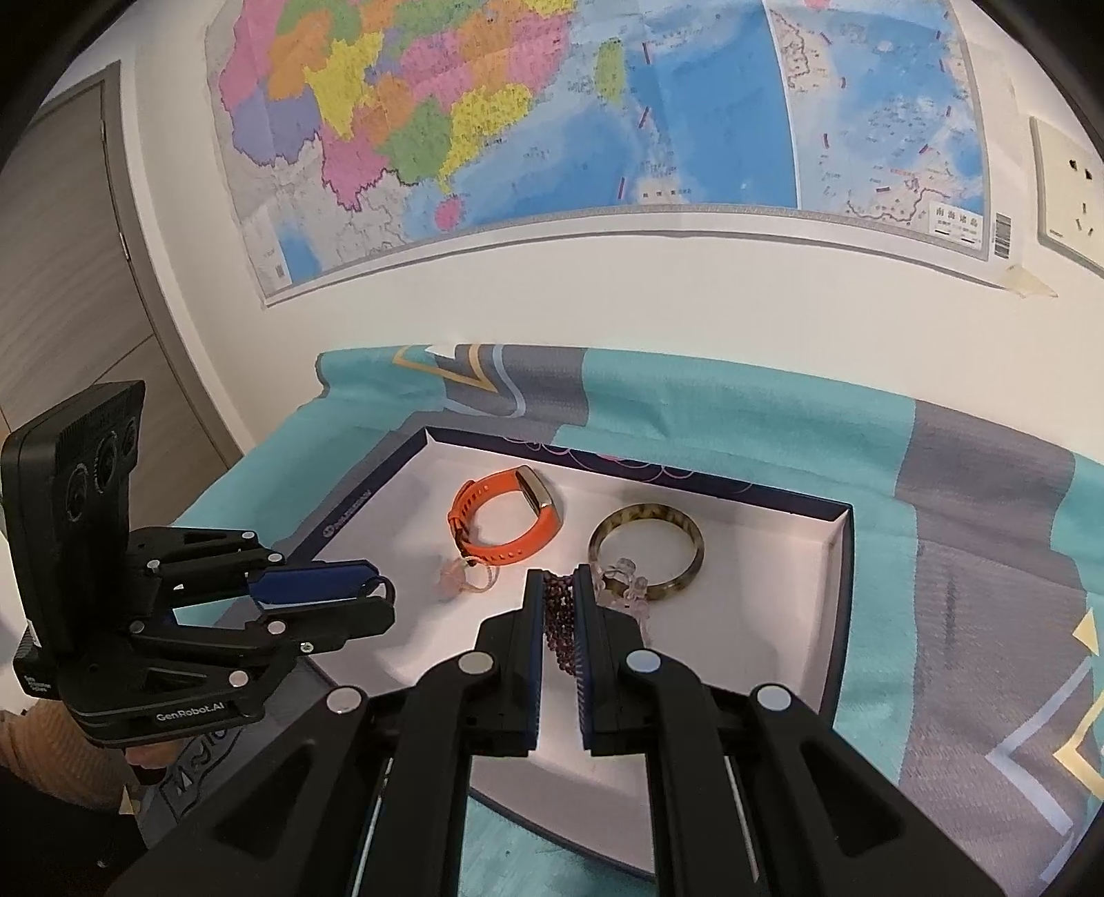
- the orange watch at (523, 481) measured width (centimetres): 6.1
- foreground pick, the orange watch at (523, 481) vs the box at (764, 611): box
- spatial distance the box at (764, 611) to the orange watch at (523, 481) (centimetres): 15.7
